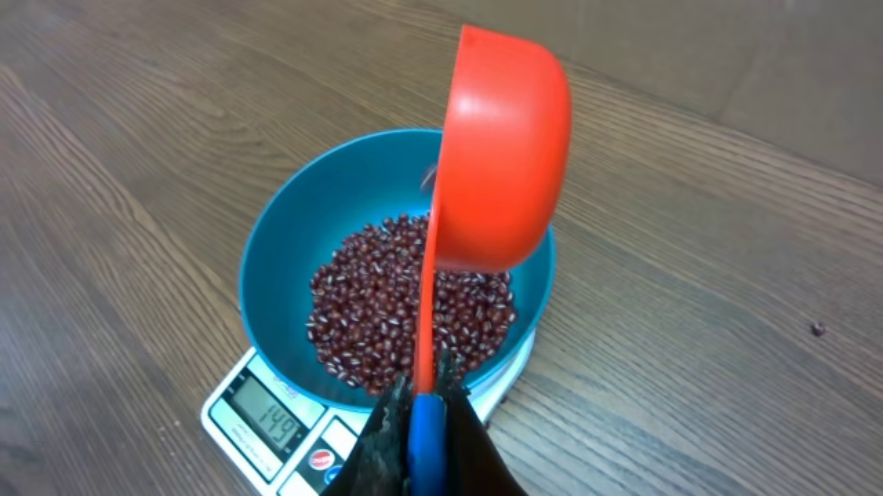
Please report the distance between the fingertips and the scale at (286, 436). Report lengths in cm. Use a full sentence.
From the fingertips, the distance to the scale at (286, 436) comes to 22.6 cm.

Relative to my gripper, is the orange scoop at (507, 119) on the left or the right? Use a full sentence.
To grasp the orange scoop at (507, 119), the jaws have to slide right.

Left or right of the gripper: the blue bowl at (353, 188)? Use a full sentence.
To bring the tool in line with the blue bowl at (353, 188), nudge it left.

